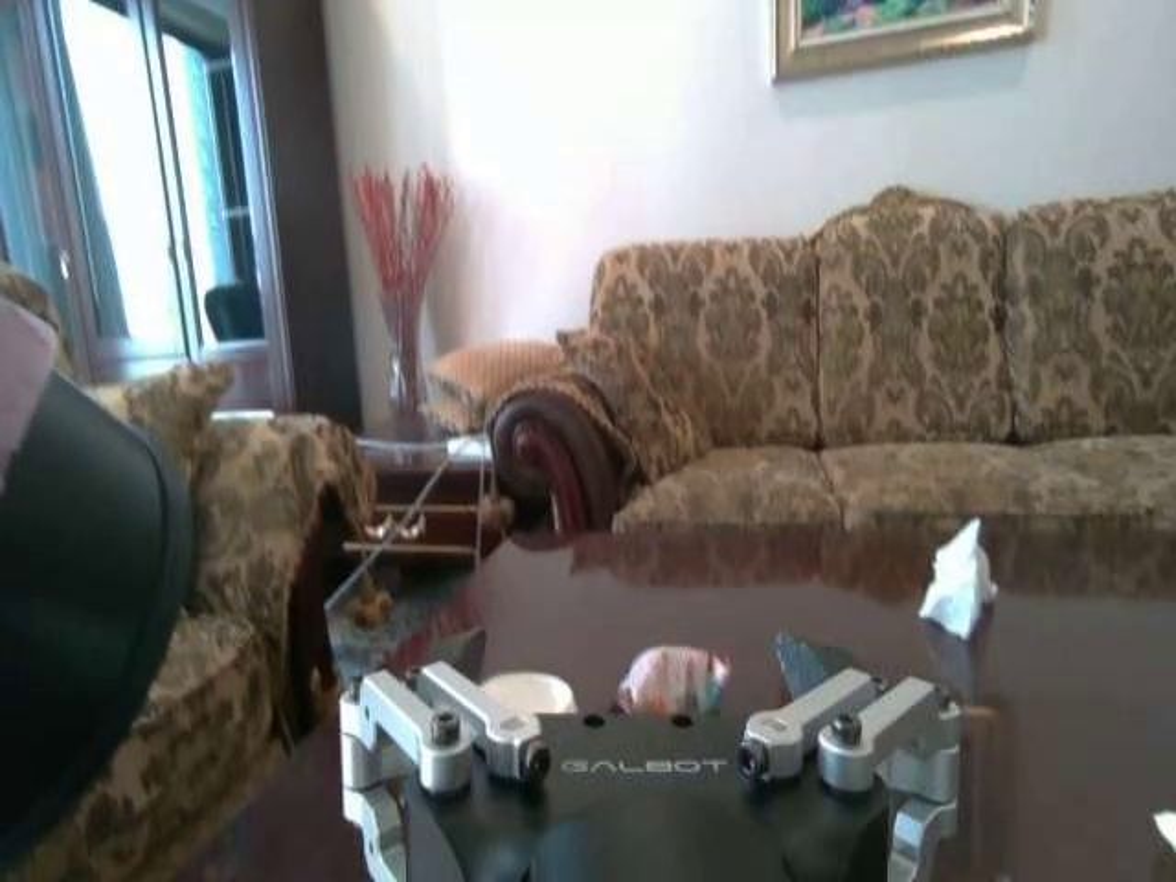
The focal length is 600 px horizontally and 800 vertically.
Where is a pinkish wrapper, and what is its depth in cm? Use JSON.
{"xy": [671, 680], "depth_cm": 50.2}
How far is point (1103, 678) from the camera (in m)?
0.52
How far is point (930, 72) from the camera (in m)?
1.96
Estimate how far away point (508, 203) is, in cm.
236.2
